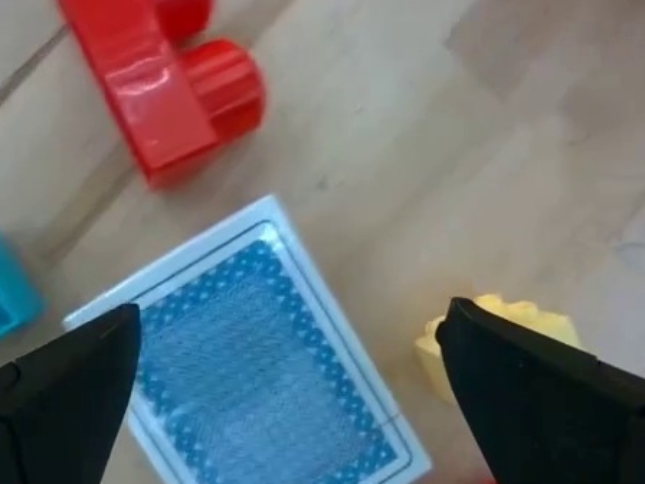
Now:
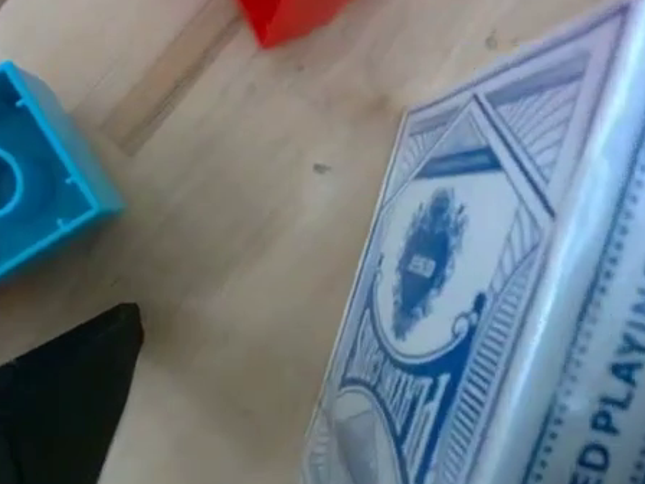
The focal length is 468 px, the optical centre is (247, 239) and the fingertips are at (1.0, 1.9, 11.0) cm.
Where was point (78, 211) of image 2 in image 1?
[3, 322]
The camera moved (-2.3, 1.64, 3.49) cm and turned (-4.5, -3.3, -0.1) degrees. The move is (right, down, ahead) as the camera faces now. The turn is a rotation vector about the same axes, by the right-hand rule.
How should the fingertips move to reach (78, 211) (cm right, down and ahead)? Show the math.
Same point in image 1: (3, 322)
Lens distortion: small
Without the rotation = (3, 322) rotated by (4.5, 3.3, 0.1) degrees = (39, 282)
Shift in y = 282 - 211 = 71 px
Pixels from centre = 282 - 239 = 43 px
Depth = (focal length × move down - pixels from centre × move ahead) / shift = (468 × 1.64 - 43 × 3.49) / 71 = (767.52 - 150.07) / 71 = 617.45 / 71 = 8.7 cm
Right of the camera = (x - centre x) × depth / focal length = (78 - 247) × 8.7 / 468 = -3.1 cm
Down from the camera = (y - centre y) × depth / focal length = (211 - 239) × 8.7 / 468 = -0.5 cm
Offset = (right, down, depth) - fingertips = (-3.1, -0.5, 8.7) - (1.0, 1.9, 11.0) = (-4.1, -2.4, -2.3) cm
Between the fingers? no
